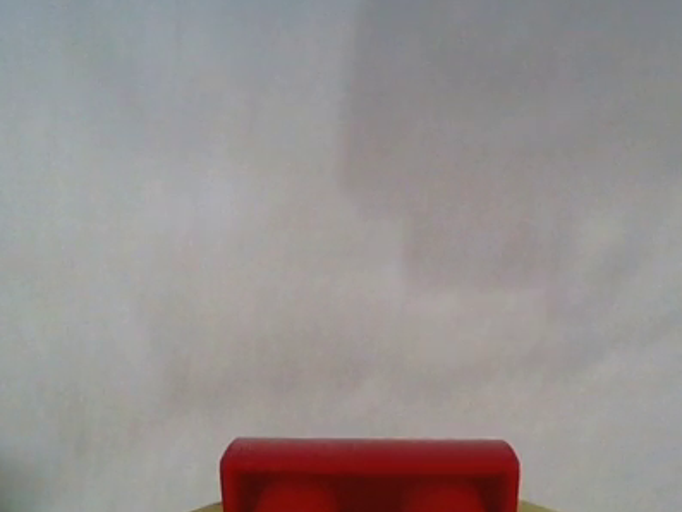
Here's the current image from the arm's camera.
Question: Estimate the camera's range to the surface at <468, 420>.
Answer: Roughly 19.1 centimetres from the viewpoint.

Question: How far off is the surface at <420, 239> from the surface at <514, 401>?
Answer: About 5.4 centimetres, straight-line.

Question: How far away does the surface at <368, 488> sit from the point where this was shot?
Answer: It's 7.1 centimetres away.

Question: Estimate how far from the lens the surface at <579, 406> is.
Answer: It's 19.2 centimetres away.

